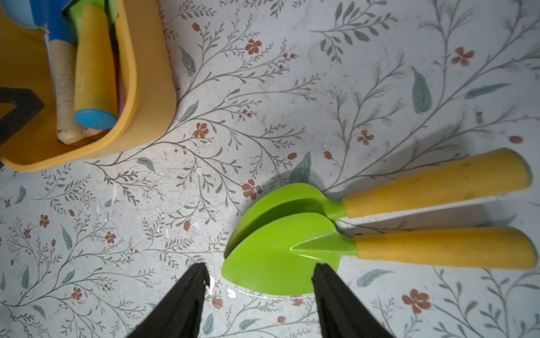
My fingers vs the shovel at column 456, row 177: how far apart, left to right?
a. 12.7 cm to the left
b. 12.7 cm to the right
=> b
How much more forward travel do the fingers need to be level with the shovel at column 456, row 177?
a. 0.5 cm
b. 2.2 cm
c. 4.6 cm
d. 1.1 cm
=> c
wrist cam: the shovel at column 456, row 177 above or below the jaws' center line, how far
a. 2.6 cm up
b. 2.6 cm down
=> a
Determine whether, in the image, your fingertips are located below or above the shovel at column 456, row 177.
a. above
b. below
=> b
